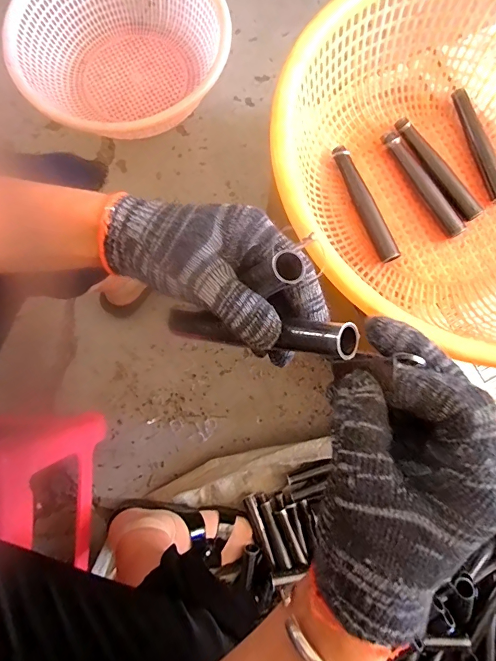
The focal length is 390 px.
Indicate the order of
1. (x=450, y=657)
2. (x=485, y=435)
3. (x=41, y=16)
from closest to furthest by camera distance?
1. (x=485, y=435)
2. (x=450, y=657)
3. (x=41, y=16)

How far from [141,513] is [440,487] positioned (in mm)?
550

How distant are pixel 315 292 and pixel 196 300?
6.7 cm

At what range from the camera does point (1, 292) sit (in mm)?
401

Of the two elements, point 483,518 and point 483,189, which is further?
point 483,189

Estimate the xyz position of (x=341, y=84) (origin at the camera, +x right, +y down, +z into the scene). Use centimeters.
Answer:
(10.9, -28.6, 43.3)

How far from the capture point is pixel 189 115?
2.555 ft

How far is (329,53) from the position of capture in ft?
1.27

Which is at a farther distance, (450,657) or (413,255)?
(450,657)

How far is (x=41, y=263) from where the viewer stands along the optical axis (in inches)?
10.01

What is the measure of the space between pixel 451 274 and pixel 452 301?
0.03 meters

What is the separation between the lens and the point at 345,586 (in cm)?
18.7

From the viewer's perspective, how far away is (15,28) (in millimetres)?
687

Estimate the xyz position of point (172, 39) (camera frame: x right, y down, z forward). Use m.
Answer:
(-0.162, -0.626, 0.798)

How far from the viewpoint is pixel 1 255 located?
24.3 centimetres

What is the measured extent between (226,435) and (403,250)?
1.468 feet

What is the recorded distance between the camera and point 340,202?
1.521 ft

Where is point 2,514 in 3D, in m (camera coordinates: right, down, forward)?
(-0.275, 0.203, 0.465)

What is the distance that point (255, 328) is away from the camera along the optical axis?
0.22 meters

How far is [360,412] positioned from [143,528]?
1.624ft

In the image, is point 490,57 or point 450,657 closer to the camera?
point 490,57

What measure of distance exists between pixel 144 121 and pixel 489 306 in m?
0.61

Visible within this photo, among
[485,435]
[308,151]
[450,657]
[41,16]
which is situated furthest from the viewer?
[41,16]
